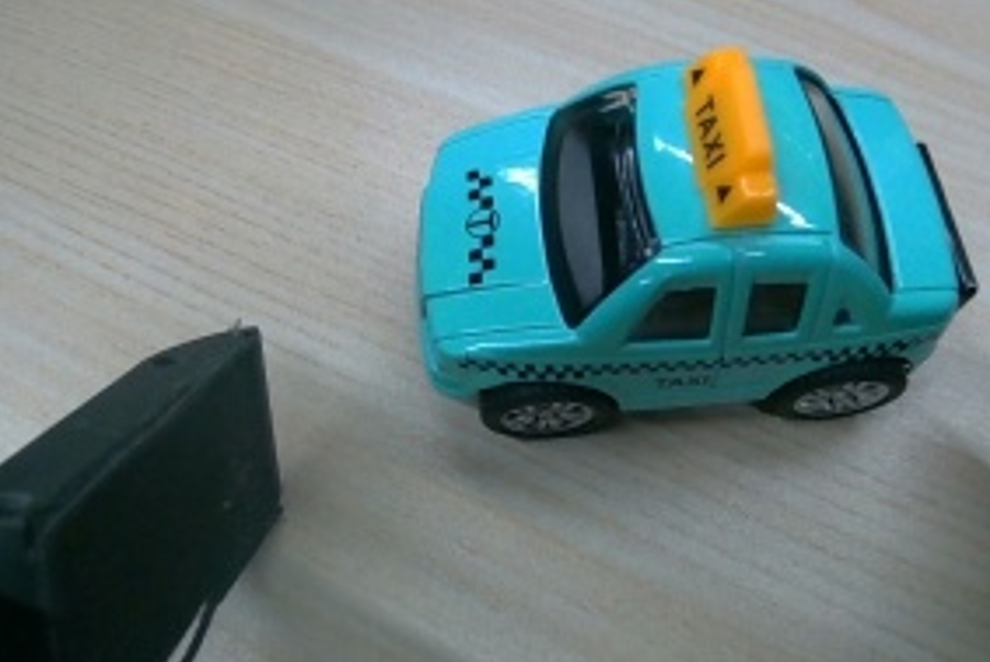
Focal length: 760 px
What is the maximum extent of the teal toy taxi, in centimetres?

approx. 6.2 centimetres

Any idea how wide the teal toy taxi is, in centimetres?

approx. 4.0 centimetres

